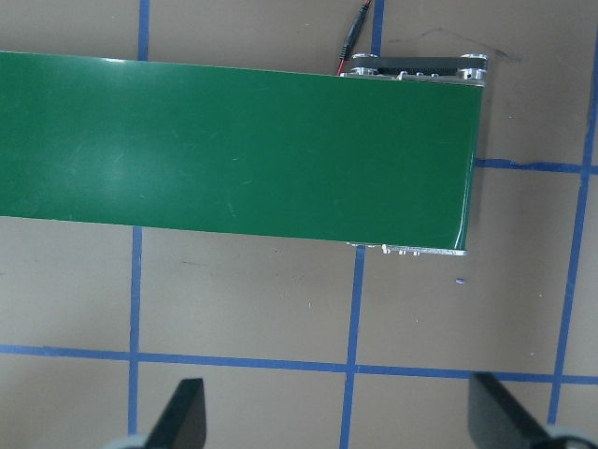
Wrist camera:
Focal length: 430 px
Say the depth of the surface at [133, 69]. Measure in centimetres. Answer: 38.5 centimetres.
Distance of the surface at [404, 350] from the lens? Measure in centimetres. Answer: 49.0 centimetres.
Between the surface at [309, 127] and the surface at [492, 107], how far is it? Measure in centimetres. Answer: 21.1 centimetres.
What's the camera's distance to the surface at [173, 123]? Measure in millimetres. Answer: 391 millimetres.
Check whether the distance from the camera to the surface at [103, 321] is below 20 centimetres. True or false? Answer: False.
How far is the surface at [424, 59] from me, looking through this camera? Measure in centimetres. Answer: 39.4 centimetres.
